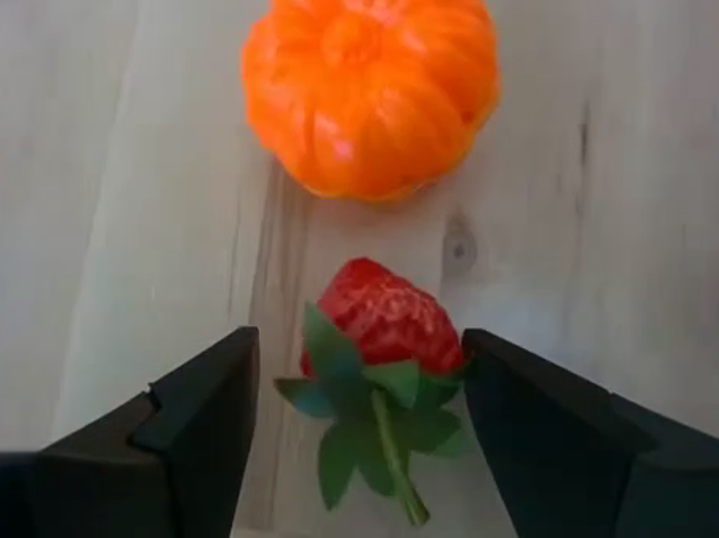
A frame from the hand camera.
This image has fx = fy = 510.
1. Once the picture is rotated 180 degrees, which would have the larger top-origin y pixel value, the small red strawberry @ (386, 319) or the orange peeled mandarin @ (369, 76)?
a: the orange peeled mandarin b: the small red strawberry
a
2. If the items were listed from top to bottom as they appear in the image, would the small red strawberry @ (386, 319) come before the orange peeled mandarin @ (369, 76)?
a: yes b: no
b
